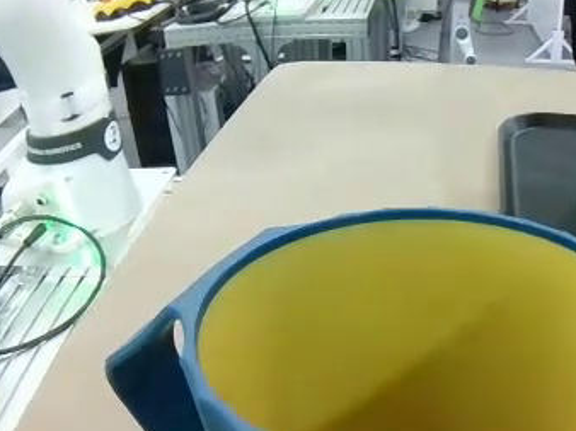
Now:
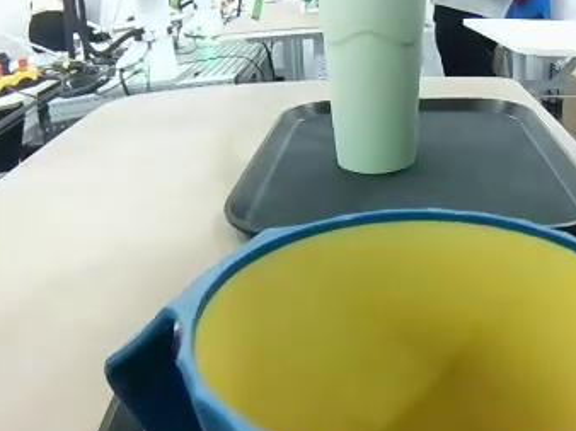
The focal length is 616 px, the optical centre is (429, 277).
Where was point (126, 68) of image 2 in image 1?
[252, 0]
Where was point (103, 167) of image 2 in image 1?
[312, 174]
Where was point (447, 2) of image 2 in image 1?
out of view
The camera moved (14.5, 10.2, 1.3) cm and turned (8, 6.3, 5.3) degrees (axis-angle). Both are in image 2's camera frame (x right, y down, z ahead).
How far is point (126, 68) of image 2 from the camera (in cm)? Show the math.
Same point in image 1: (252, 0)
Lens distortion: too large to triangulate
Estimated depth ≈ 156.1 cm
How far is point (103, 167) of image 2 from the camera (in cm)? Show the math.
Same point in image 1: (312, 174)
Lens distortion: too large to triangulate
Estimated depth ≈ 53.5 cm
